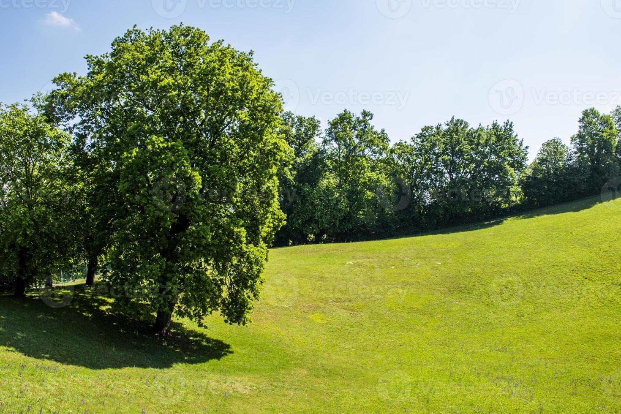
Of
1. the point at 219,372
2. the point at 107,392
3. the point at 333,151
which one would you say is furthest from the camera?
the point at 333,151

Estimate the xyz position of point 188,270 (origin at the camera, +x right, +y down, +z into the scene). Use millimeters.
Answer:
(-7660, 3996, 22781)

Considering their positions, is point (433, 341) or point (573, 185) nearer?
point (433, 341)

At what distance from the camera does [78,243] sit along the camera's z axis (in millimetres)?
25438

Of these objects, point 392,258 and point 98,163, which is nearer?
point 98,163

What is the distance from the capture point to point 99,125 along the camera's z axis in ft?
81.5

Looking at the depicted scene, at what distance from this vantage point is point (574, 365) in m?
23.5

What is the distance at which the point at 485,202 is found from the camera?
70688 millimetres

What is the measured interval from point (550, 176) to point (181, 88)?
264ft

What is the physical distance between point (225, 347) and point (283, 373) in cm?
573

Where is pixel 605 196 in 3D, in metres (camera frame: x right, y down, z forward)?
(57.19, -2.09, 70.25)

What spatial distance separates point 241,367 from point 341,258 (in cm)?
2810

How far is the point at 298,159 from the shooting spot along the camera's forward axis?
65750mm

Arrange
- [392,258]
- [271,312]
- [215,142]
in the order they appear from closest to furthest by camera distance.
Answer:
[215,142] → [271,312] → [392,258]

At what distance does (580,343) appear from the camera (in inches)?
1030

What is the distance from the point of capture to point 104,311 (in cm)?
2641

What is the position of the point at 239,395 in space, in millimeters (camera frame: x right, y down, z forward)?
(-3514, 9346, 18000)

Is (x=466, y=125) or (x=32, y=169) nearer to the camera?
(x=32, y=169)

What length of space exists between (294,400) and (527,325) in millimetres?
22025

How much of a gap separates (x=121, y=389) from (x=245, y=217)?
41.2 ft

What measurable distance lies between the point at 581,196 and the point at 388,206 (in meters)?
40.7

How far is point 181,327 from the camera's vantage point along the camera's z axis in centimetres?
2797

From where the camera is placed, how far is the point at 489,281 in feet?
125
